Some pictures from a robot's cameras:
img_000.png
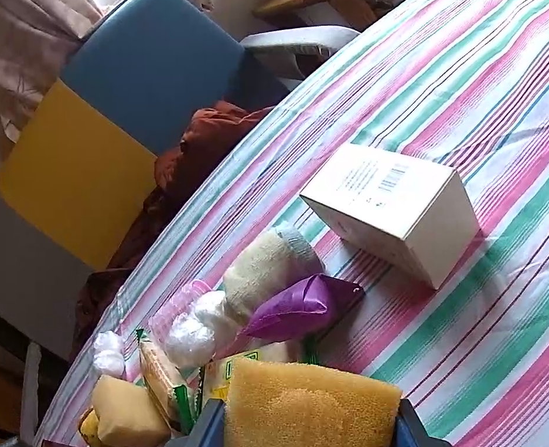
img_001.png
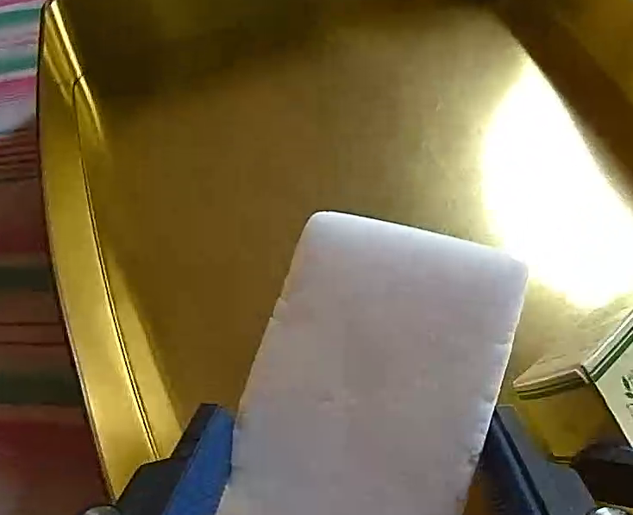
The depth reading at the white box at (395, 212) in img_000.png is 17.5 centimeters.
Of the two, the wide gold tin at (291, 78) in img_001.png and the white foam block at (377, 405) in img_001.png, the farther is the wide gold tin.
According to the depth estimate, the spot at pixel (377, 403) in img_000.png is 9.3 centimeters from the camera.
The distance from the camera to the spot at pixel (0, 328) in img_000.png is 100.6 centimeters.
